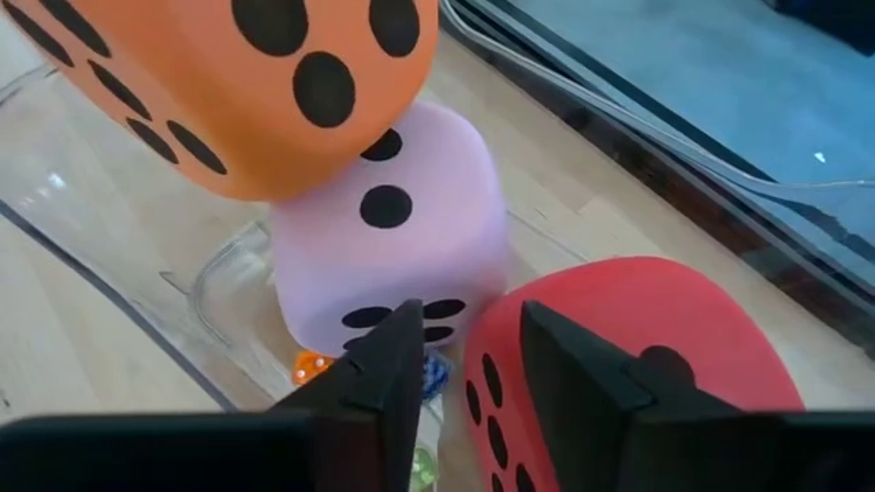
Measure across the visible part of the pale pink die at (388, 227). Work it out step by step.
Real span ≈ 7.6 cm
Opposite edges: (272, 241), (503, 215)
Apparent span = √((503 − 272)² + (241 − 215)²) = 232 px
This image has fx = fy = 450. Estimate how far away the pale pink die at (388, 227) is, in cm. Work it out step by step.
Distance = focal length × real span / apparent span = 450 × 7.6 / 232 = 14.7 cm
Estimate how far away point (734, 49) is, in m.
1.71
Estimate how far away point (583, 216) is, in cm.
24.9
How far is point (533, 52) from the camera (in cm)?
29.9
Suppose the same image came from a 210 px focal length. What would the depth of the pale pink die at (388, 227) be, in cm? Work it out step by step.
Distance = focal length × real span / apparent span = 210 × 7.6 / 232 = 6.9 cm
